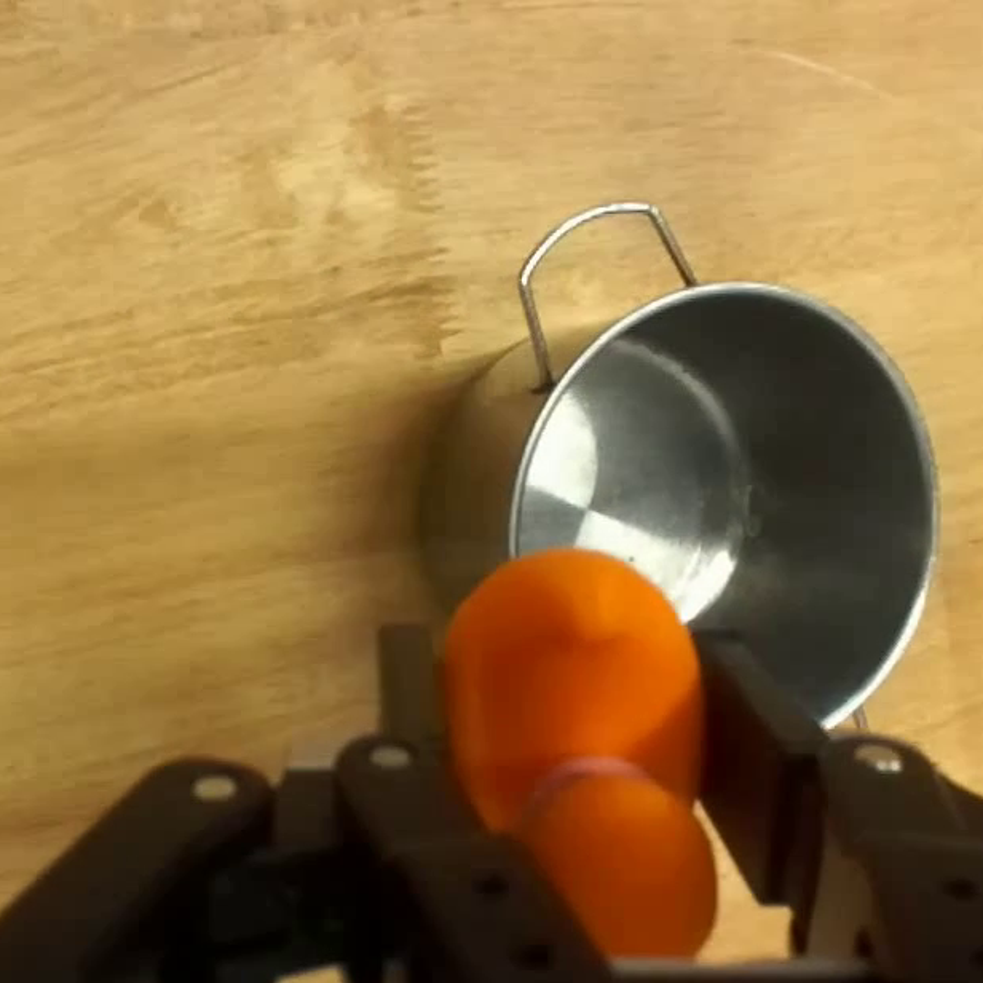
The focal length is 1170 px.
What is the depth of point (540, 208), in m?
0.286
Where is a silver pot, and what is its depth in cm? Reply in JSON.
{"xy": [715, 457], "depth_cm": 29.2}
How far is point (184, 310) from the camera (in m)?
0.268
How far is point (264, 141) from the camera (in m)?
0.268
